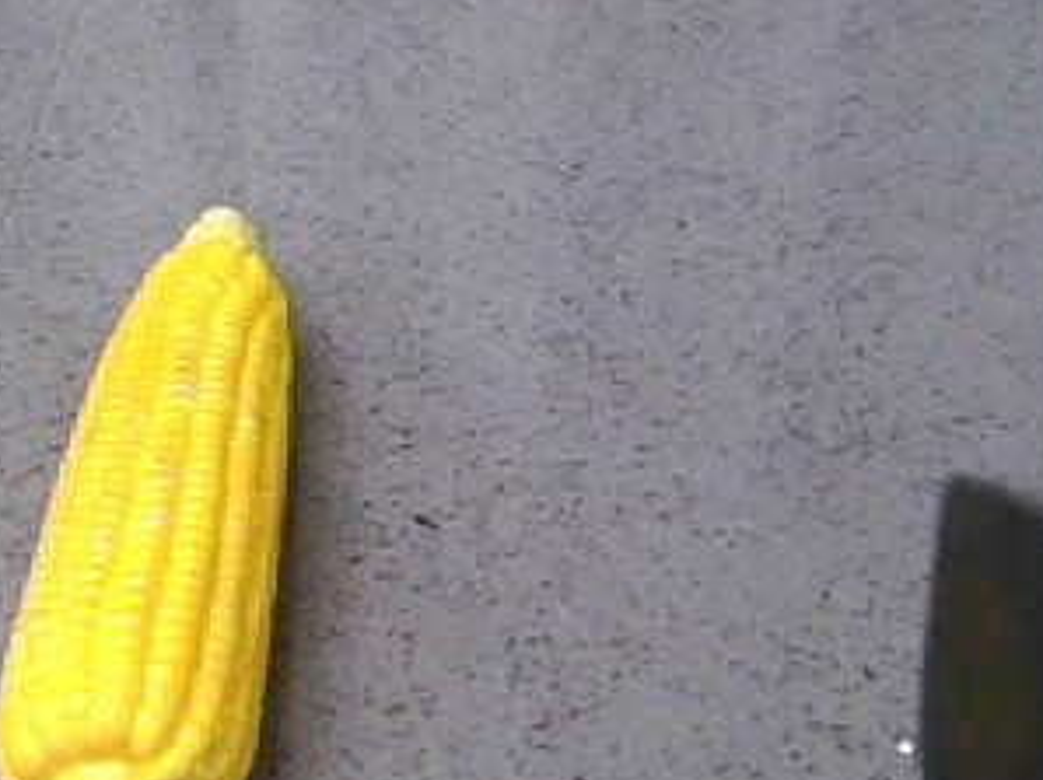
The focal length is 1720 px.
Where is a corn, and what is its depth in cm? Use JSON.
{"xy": [127, 715], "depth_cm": 29.9}
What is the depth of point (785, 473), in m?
0.407
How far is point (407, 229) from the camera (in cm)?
48.9
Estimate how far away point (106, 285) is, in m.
0.471
